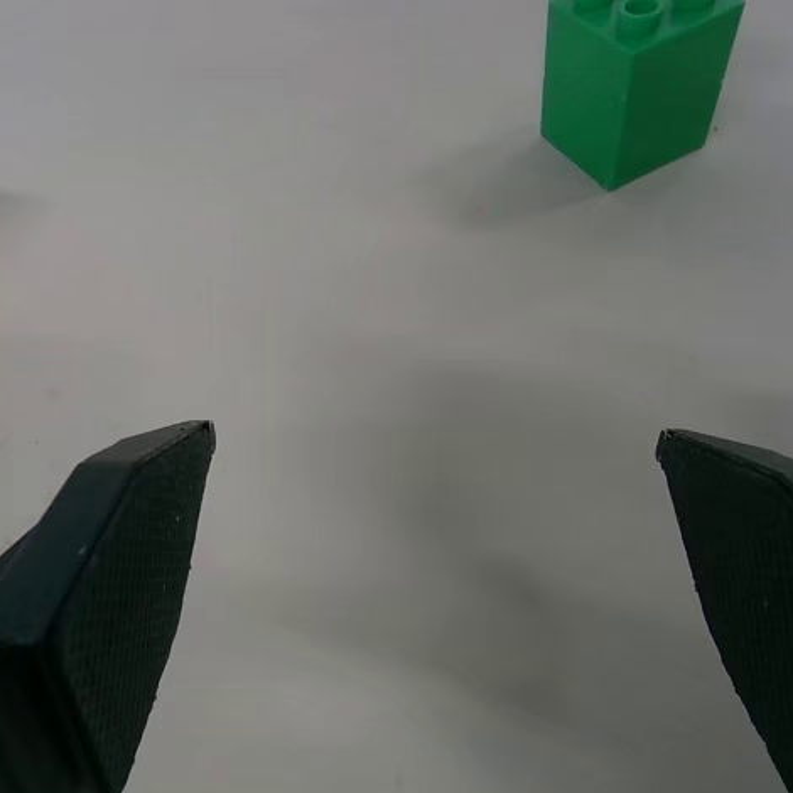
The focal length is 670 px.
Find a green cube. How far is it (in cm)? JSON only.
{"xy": [633, 66], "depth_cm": 15.2}
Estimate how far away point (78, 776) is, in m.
0.065
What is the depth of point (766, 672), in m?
0.073
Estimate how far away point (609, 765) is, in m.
0.091
